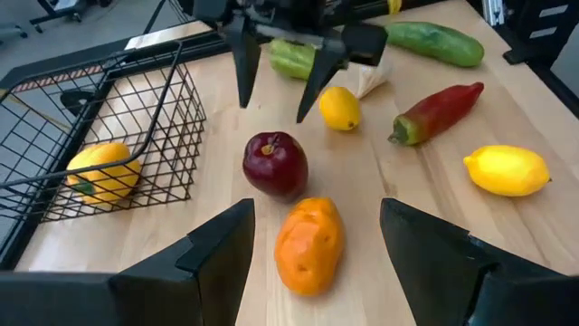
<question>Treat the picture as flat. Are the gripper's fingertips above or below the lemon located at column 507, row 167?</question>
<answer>The gripper's fingertips appear below the lemon located at column 507, row 167 in the picture.</answer>
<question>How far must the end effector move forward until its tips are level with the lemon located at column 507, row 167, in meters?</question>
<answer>For the fingertips to be even with the lemon located at column 507, row 167, the arm must advance 0.159 m.</answer>
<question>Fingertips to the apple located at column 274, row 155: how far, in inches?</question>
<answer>The distance from the fingertips to the apple located at column 274, row 155 is 7.6 in.</answer>
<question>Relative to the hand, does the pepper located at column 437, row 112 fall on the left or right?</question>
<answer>Relative to the gripper, the pepper located at column 437, row 112 is on the right.</answer>
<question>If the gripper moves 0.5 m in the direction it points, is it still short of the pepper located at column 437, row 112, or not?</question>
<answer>no</answer>
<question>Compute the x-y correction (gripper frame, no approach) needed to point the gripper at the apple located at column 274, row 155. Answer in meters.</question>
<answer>In the tool frame, pointing the fingers straight at the apple located at column 274, row 155 calls for a shift of 0.028 m left and 0.036 m down.</answer>
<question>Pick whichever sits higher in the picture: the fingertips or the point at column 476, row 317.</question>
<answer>The fingertips are higher in the picture.</answer>
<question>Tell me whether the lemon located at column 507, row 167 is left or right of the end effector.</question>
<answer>For alignment with the lemon located at column 507, row 167, the direction of travel is right.</answer>
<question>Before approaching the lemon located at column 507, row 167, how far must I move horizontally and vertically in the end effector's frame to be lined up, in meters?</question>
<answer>To center the lemon located at column 507, row 167 on the tool axis, the gripper moves 0.192 m right and 0.039 m down.</answer>
